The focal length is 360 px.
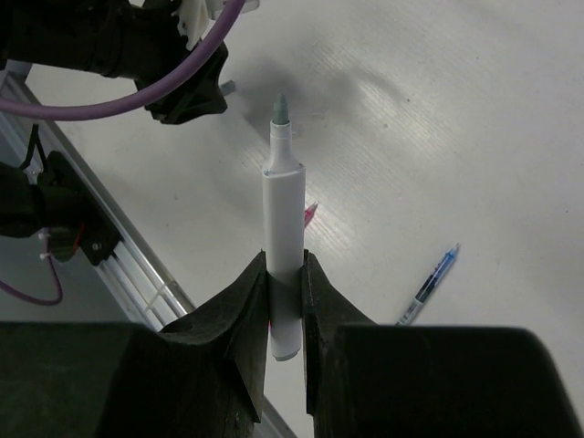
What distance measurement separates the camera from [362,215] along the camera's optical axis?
369 millimetres

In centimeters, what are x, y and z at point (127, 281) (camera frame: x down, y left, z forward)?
(9.3, 24.8, 51.4)

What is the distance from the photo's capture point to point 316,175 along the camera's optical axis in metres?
0.390

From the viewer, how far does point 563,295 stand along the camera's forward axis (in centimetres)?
29.8

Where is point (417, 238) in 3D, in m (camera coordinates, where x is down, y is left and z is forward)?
(0.021, -0.115, 0.347)

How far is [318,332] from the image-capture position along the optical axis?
0.236 ft

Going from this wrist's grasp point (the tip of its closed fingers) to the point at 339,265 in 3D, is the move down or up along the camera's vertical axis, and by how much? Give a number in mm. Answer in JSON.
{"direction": "down", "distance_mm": 33}

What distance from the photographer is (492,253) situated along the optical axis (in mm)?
319

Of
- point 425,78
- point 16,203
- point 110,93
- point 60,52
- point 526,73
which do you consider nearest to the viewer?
point 60,52

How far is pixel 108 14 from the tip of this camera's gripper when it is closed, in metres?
0.230

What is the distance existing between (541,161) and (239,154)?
0.307m

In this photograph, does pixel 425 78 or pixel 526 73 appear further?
pixel 425 78

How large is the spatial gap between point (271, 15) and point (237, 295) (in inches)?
15.75

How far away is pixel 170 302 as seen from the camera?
0.479 metres

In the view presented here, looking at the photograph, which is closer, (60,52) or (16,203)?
(60,52)

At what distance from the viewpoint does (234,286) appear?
105mm

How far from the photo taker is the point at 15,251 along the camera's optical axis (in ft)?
2.077

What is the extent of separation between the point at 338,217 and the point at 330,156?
0.065 meters

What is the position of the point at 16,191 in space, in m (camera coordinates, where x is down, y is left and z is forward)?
(-0.033, 0.355, 0.445)

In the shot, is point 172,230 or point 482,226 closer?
point 482,226

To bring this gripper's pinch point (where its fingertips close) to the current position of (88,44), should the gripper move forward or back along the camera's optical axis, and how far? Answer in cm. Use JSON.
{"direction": "forward", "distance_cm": 10.2}

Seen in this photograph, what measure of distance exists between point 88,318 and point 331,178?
452 mm

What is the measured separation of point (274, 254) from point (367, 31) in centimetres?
32.3

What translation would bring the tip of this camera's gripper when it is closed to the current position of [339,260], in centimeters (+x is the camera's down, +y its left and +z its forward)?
(2.7, -4.9, 23.1)

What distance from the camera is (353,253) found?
37.4 cm

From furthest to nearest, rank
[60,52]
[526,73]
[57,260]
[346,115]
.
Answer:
1. [57,260]
2. [346,115]
3. [526,73]
4. [60,52]

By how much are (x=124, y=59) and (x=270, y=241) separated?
0.776 ft
